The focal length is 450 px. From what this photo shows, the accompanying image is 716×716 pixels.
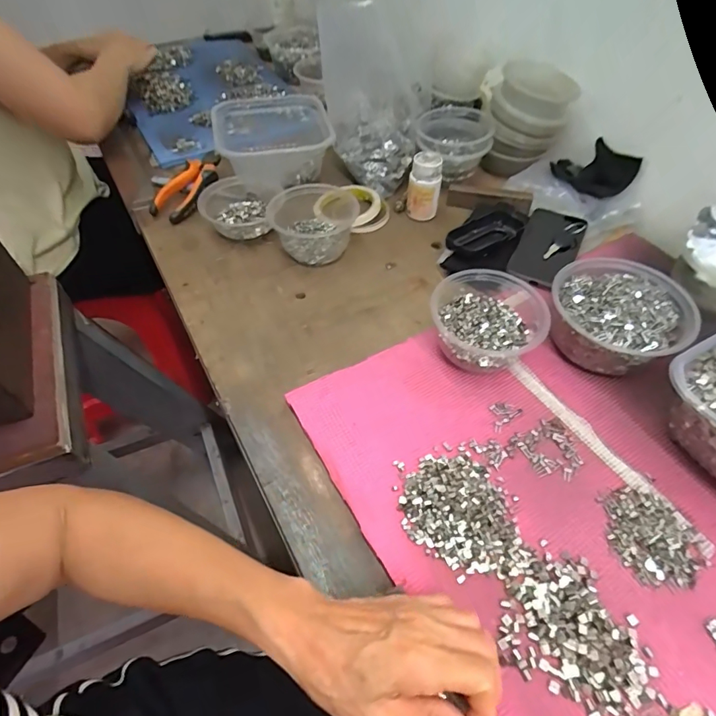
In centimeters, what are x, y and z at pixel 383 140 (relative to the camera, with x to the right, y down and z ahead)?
(3.7, -31.8, 65.9)

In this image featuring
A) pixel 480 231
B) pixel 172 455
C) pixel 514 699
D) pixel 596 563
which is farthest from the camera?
pixel 172 455

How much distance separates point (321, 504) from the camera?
0.40m

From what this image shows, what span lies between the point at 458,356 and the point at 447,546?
0.592 ft

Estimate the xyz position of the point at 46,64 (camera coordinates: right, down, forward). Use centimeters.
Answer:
(-46.0, -43.4, 66.7)

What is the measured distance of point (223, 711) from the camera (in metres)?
0.44

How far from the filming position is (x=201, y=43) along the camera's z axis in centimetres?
98.0

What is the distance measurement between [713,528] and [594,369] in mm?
166

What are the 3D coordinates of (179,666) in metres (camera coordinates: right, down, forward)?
(-0.189, 0.327, 0.472)

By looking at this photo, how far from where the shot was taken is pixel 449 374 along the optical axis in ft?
1.55

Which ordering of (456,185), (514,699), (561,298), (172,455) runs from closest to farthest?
(514,699), (561,298), (456,185), (172,455)

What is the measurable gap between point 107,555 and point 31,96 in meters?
0.82

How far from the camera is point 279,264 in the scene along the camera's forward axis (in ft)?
1.96

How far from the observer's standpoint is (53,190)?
78.1 centimetres

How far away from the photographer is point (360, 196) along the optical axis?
664mm

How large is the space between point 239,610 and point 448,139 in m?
0.72

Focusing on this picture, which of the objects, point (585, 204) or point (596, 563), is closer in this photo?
point (596, 563)

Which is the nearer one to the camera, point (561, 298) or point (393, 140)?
point (561, 298)

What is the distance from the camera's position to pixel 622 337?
0.43 meters

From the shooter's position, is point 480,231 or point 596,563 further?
point 480,231

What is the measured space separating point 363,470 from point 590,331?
254 millimetres

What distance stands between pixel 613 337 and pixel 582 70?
47.3 cm

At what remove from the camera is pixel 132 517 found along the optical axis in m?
0.33
